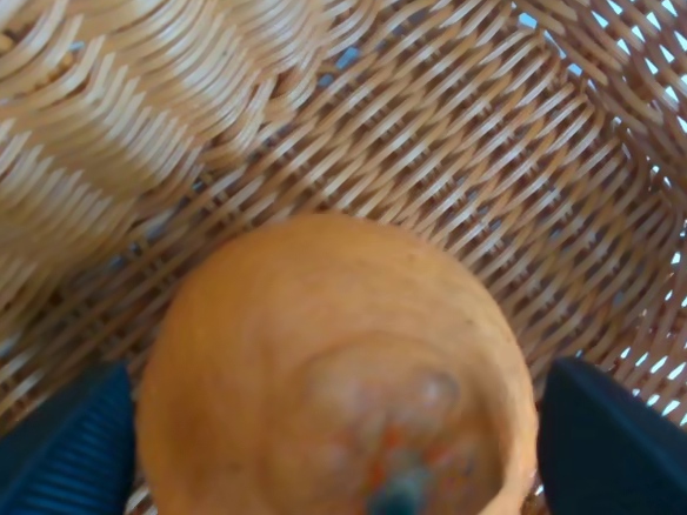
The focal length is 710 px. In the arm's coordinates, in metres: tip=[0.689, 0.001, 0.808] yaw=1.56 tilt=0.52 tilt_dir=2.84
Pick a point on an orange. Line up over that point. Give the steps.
Orange: pixel (334, 362)
Where the gripper would land: (336, 411)
Error right in the image: about -0.003 m
Error up in the image: about 0.010 m
Image right, in the arm's axes = (cos(yaw), sin(yaw)) = (cos(1.56), sin(1.56)) = (0.011, 1.000)
Image up, in the arm's axes = (-sin(yaw), cos(yaw)) = (-1.000, 0.011)
Move = error right * image right + error up * image up = -0.003 * (0.011, 1.000) + 0.010 * (-1.000, 0.011) = (-0.010, -0.003) m
Goal = tip + move = (0.689, 0.001) + (-0.010, -0.003) = (0.679, -0.002) m
Length of the move = sqrt((-0.010)^2 + (-0.003)^2) = 0.010 m
Lined up already (within 0.02 m)? 0.010 < 0.02, so yes
